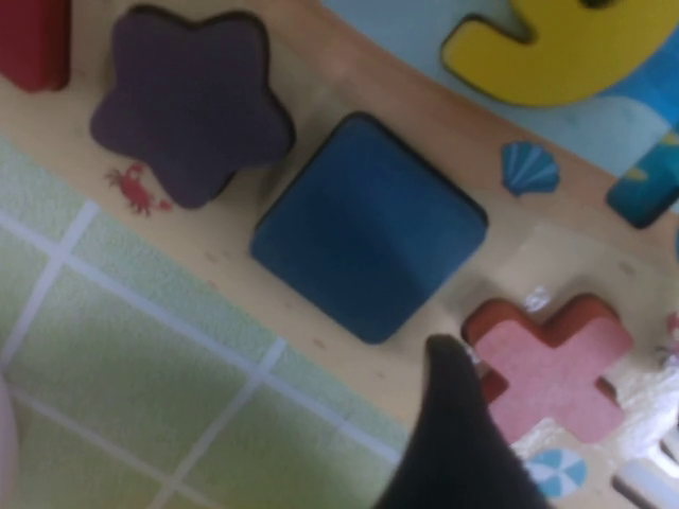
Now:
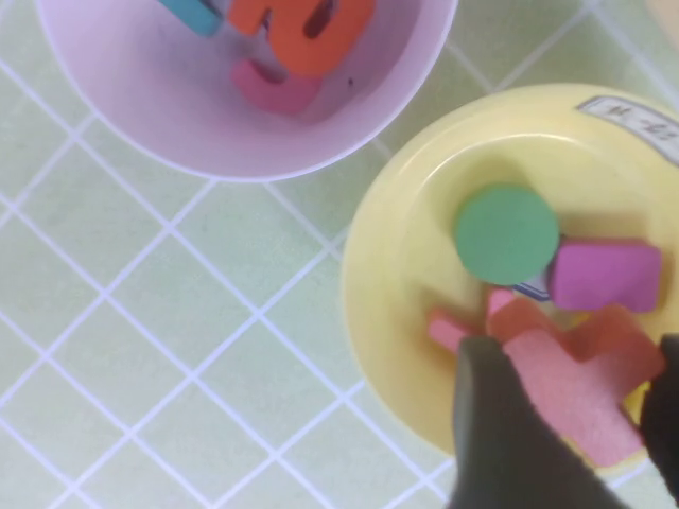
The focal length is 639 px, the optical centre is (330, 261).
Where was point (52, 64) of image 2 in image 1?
out of view
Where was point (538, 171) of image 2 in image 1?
out of view
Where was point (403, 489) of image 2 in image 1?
out of view
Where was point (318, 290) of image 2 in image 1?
out of view
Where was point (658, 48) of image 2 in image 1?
[368, 412]
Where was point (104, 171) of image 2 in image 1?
out of view
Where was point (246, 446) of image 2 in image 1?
out of view
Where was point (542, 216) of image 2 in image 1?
out of view
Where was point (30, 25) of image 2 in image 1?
out of view
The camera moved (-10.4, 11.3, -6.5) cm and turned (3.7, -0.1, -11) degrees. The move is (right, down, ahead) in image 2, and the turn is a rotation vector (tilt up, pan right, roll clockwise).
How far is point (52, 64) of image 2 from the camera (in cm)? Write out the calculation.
Match in image 1: out of view, so can't triangulate
Depth ≈ 23.7 cm
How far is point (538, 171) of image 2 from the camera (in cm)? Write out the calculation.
Match in image 1: out of view, so can't triangulate
Depth ≈ 21.8 cm
